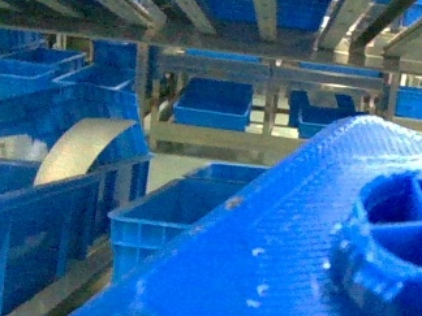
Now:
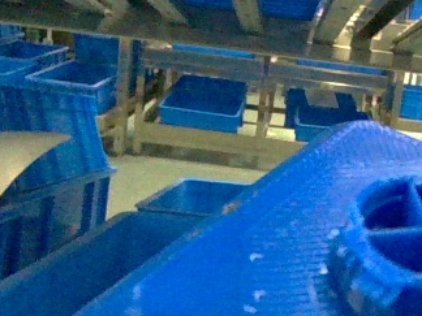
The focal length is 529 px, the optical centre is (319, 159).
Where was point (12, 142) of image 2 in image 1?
[94, 125]
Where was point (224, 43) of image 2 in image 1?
[245, 49]
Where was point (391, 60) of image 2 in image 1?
[382, 64]
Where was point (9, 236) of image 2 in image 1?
[93, 195]
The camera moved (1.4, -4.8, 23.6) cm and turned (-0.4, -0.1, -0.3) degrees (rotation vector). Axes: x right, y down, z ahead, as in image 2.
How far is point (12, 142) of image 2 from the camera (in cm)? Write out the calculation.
Match in image 1: (94, 125)
Lens distortion: small
Corrected for the turn = (94, 125) rotated by (0.4, 0.1, 0.3) degrees = (95, 120)
Parallax in x = 95 − 12 = 83 px
Pixels from centre = 95 − 319 = -224 px
Depth = (focal length × move right − pixels from centre × move ahead) / parallax = (529 × 1.4 − (-224) × 23.6) / 83 = (740.6 − (-5286.4)) / 83 = 6027 / 83 = 72.6 cm
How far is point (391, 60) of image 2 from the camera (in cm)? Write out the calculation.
Match in image 1: (382, 64)
Lens distortion: small
Corrected for the turn = (382, 64) rotated by (0.4, 0.1, 0.3) degrees = (384, 60)
Parallax in x = 384 − 391 = -7 px, too small to triangulate
Depth ≈ 111.4 cm
